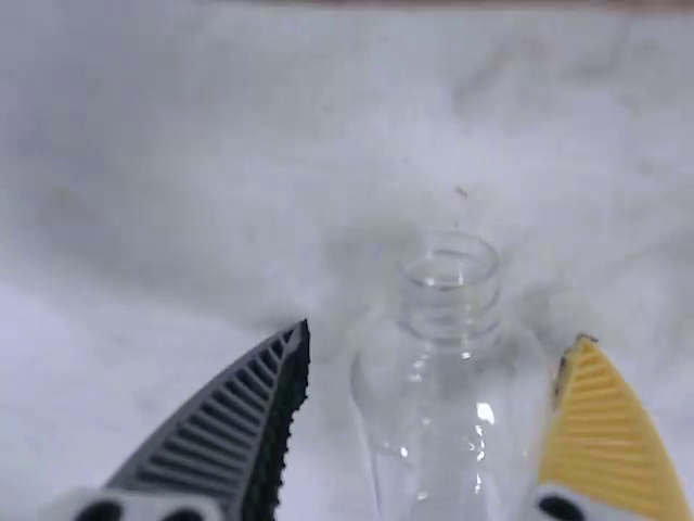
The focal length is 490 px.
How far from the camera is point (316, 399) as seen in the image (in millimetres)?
141

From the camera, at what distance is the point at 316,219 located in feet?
0.37

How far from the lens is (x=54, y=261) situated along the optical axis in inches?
4.82

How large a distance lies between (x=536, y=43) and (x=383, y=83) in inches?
1.16

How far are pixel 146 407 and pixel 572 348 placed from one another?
122 millimetres

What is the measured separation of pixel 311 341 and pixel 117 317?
0.05 meters

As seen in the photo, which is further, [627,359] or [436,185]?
[627,359]

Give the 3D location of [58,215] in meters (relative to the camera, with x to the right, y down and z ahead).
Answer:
(-0.068, -0.011, 0.116)

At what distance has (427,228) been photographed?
0.373 feet

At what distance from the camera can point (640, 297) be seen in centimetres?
12.1

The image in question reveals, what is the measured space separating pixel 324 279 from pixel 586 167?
0.210 ft

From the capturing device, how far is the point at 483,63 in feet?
0.31

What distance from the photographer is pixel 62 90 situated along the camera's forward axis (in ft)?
0.33

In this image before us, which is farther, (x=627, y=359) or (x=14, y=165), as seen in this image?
(x=627, y=359)

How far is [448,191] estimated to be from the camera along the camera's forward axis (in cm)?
10.9

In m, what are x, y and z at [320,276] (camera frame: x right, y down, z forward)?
(-0.007, 0.004, 0.122)
